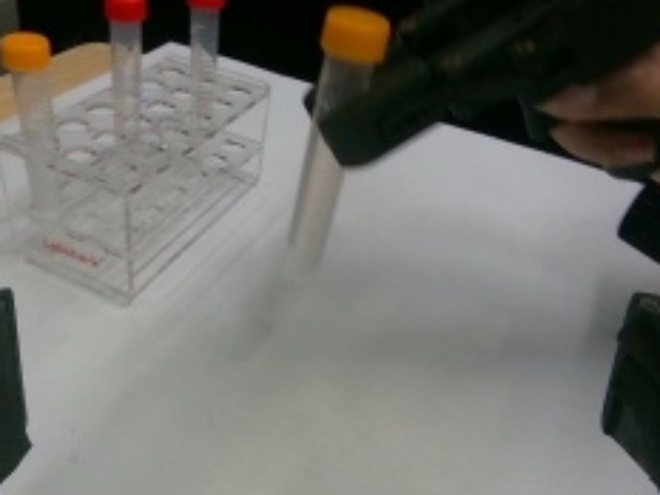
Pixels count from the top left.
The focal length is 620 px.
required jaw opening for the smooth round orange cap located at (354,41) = 2.0 cm
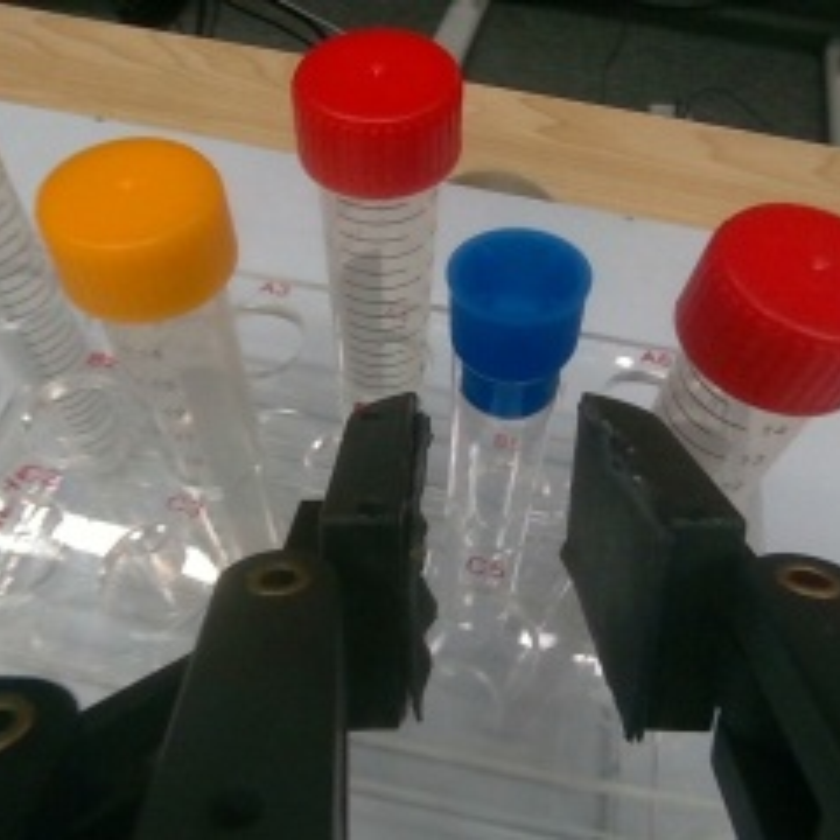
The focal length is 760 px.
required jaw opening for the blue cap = 1.2 cm
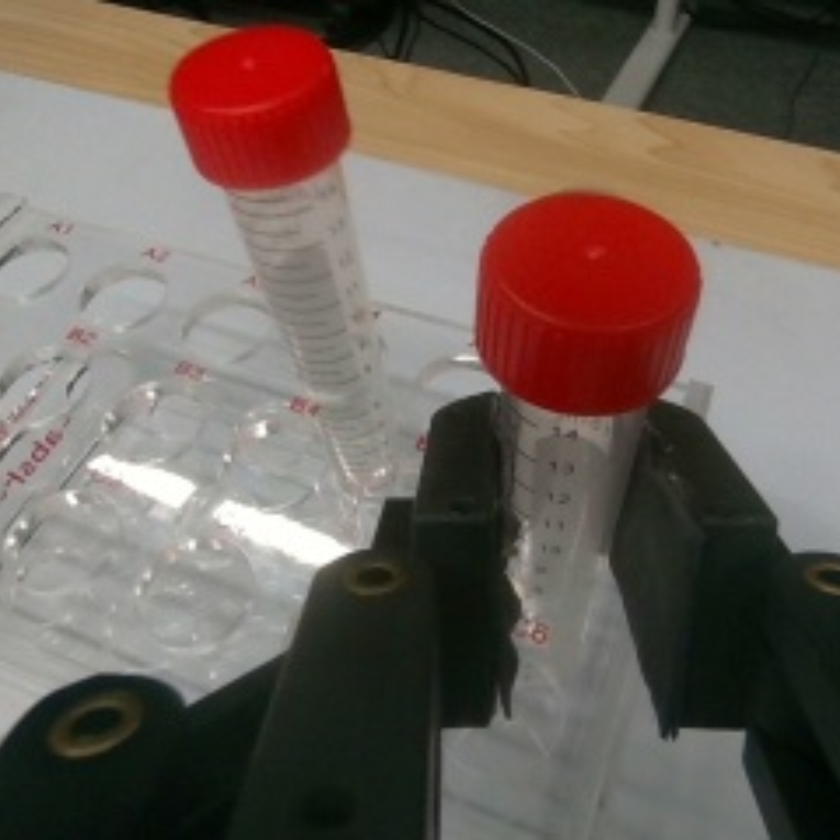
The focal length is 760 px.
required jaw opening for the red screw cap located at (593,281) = 1.8 cm
